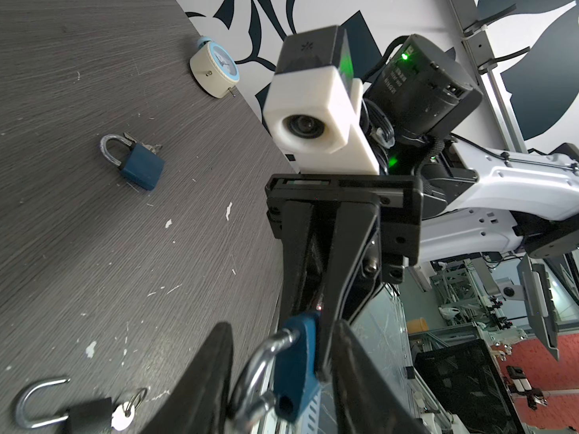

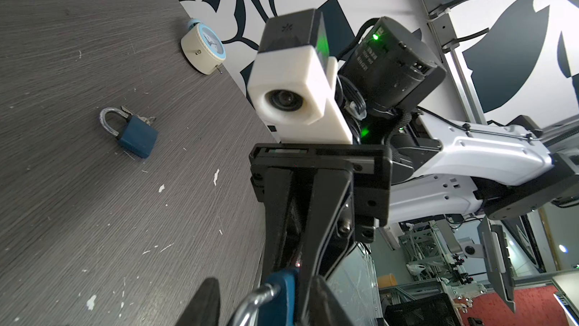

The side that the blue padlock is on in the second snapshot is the left.
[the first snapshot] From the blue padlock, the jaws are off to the right as seen in the photo.
